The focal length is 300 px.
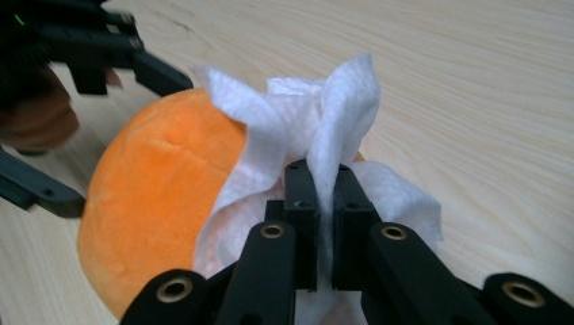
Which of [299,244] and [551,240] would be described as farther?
[551,240]

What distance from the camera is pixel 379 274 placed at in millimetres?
60

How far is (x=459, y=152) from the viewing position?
0.202 meters

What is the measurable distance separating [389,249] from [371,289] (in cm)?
1.3

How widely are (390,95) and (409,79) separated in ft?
0.086

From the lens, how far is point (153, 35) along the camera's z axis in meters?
0.363

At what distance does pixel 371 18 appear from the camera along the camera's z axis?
1.044 feet

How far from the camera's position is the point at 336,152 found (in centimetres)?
9.3

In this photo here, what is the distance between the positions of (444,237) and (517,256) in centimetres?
3.6

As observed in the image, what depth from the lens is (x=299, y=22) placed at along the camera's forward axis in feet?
1.096

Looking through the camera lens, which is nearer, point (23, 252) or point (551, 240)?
point (551, 240)

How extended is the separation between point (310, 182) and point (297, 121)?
0.081ft

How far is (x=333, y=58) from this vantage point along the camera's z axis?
0.284 m

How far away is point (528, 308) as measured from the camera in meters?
0.049

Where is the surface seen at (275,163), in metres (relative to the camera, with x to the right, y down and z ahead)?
(-0.004, 0.000, 0.101)

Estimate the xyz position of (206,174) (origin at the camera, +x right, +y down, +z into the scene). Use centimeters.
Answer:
(-2.8, 0.4, 10.3)

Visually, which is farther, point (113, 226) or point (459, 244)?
point (459, 244)
